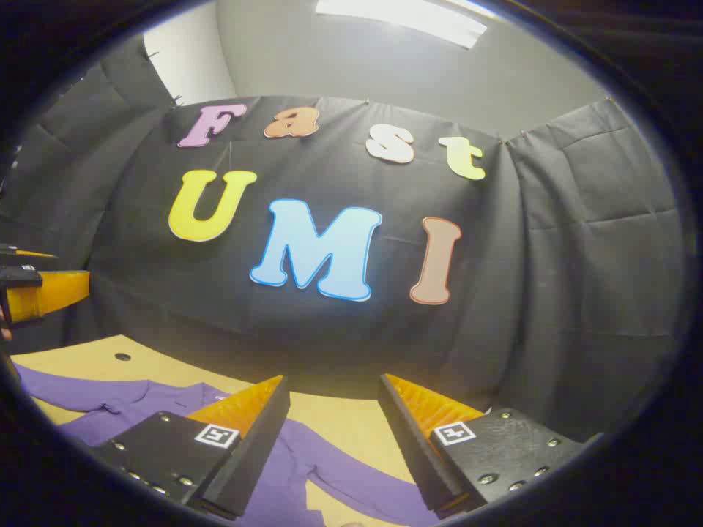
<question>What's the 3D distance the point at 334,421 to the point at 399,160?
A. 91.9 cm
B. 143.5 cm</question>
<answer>A</answer>
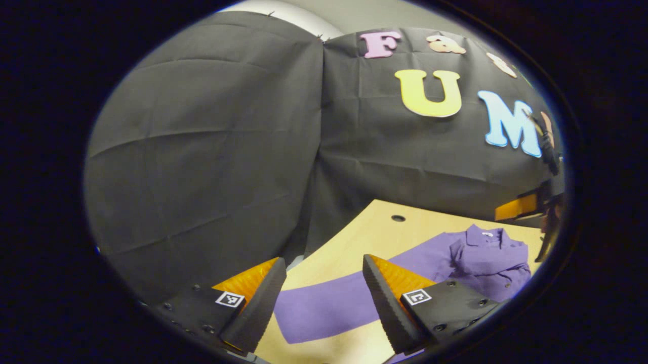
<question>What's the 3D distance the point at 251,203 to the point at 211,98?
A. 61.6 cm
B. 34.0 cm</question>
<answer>A</answer>
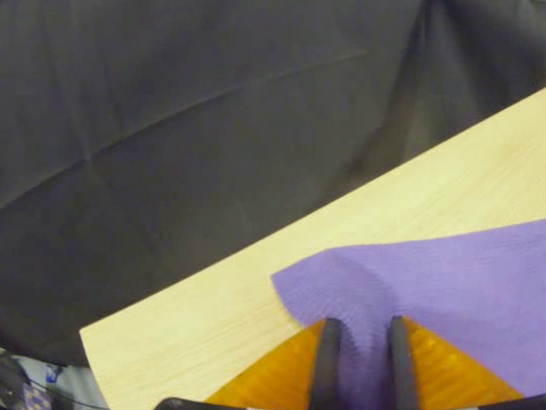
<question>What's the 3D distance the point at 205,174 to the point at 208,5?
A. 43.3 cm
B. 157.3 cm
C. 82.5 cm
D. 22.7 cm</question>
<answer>A</answer>
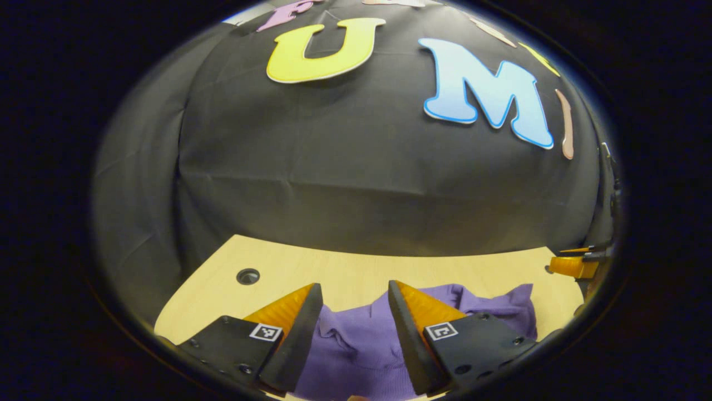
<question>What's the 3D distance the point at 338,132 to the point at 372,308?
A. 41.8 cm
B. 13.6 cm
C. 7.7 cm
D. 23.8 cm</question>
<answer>A</answer>
